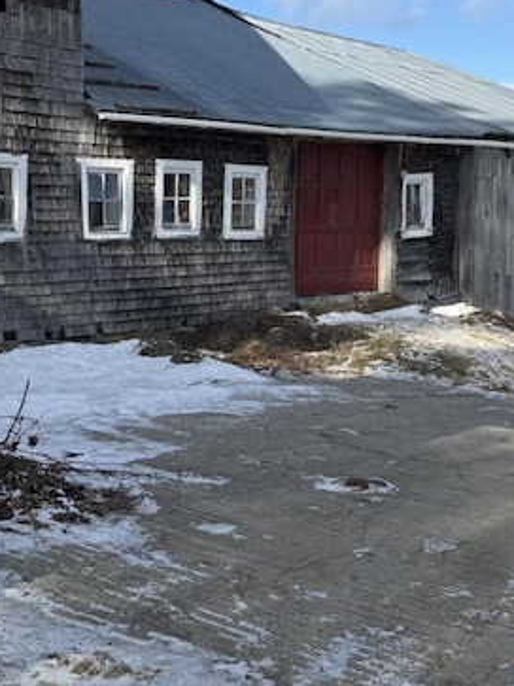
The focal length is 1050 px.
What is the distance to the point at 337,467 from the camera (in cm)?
811

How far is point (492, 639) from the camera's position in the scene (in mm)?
4925

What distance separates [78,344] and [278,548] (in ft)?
25.7

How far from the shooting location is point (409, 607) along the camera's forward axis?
5.26m

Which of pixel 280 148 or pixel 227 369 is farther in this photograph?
pixel 280 148

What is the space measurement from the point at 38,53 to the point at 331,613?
9922 mm

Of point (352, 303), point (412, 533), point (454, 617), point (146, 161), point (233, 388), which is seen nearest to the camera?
point (454, 617)

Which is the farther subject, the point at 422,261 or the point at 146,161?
the point at 422,261

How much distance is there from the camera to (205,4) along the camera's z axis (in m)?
22.3

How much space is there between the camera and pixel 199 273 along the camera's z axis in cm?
1539

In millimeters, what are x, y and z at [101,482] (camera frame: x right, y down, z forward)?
(-1072, 952, 7175)

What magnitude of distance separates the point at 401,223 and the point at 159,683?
1480 cm

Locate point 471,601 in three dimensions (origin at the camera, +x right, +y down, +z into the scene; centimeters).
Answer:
(104, 126, 540)

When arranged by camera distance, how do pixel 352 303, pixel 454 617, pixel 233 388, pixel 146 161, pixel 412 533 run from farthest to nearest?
pixel 352 303 > pixel 146 161 > pixel 233 388 > pixel 412 533 > pixel 454 617

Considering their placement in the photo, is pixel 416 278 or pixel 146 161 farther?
pixel 416 278

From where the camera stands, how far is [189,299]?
15.3 metres

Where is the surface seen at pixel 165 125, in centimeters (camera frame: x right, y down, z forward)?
(-128, -305, 1444)

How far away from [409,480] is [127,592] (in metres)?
3.19

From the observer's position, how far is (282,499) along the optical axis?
279 inches

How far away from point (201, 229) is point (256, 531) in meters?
9.42

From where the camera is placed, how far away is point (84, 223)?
45.2ft

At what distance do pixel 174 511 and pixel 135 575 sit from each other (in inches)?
48.6

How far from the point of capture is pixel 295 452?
853 cm
